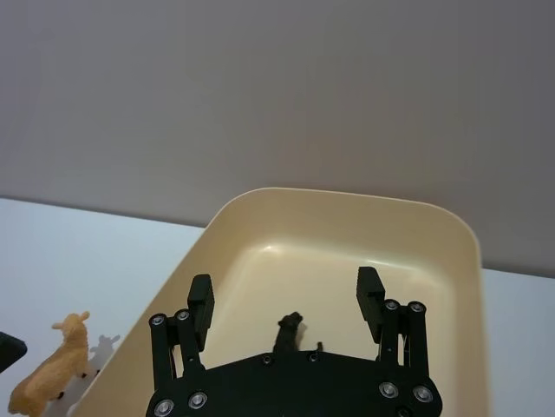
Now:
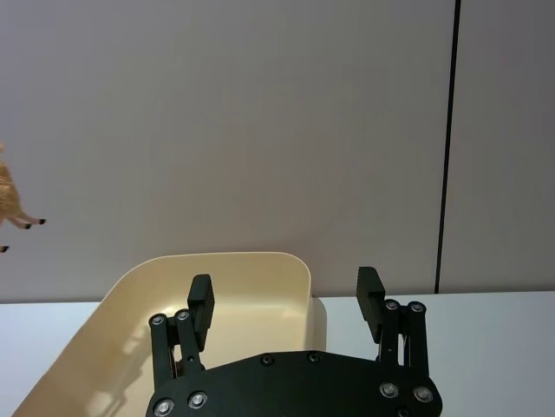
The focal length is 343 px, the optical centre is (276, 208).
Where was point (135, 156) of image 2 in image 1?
[264, 54]
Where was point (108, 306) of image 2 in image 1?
[209, 238]
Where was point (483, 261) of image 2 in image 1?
out of view
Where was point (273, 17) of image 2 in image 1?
out of view
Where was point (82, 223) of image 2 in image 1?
[183, 138]
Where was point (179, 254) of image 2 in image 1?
[291, 187]
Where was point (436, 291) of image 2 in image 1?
out of view
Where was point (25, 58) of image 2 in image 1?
out of view
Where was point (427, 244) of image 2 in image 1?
out of view
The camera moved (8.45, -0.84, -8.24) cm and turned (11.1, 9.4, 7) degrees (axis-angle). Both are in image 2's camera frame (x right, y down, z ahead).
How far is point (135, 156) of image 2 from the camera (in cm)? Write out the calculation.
In image 1: (264, 54)
Lens distortion: small
With the camera's turn undone = (264, 54) rotated by (-11.1, -9.4, -7) degrees = (195, 132)
Parallax in x = 195 − 135 = 60 px
Pixels from centre = 195 − 276 = -81 px
Depth = (focal length × move right − pixels from centre × move ahead) ÷ parallax = (343 × 8.45 − (-81) × (-8.24)) ÷ 60 = (2898.35 − 667.44) ÷ 60 = 2230.91 ÷ 60 = 37.2 cm
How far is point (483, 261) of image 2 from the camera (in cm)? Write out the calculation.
In image 1: out of view, so can't triangulate
Depth by eye ≈ 38.3 cm
